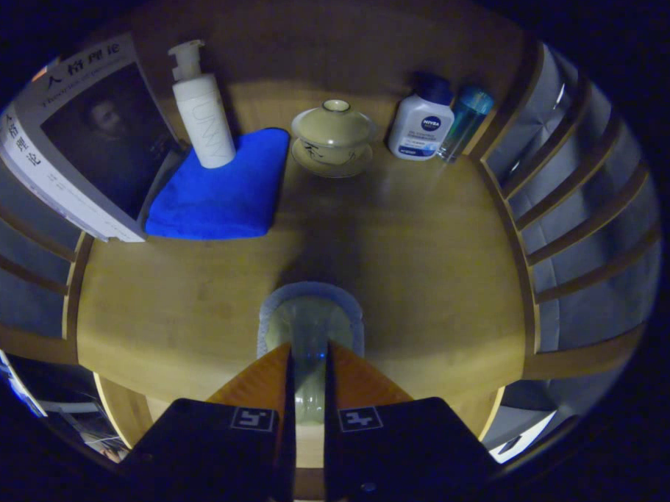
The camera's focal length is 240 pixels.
The surface at [432, 140] appears at a camera distance of 22.0 centimetres.
A straight line from the surface at [467, 142] to the surface at [222, 359] would be 37.2 centimetres long.
From where the picture was taken, the surface at [222, 359] is about 15.7 centimetres away.
Between the surface at [494, 209] and the surface at [363, 385], the greater distance from the camera belongs to the surface at [494, 209].
The range from the camera to the surface at [494, 207] is 24.8 centimetres.
The distance between the lens and the surface at [467, 142] is 23.1 centimetres.
Along the camera's viewing axis, the surface at [238, 289] is 18.4 centimetres out.
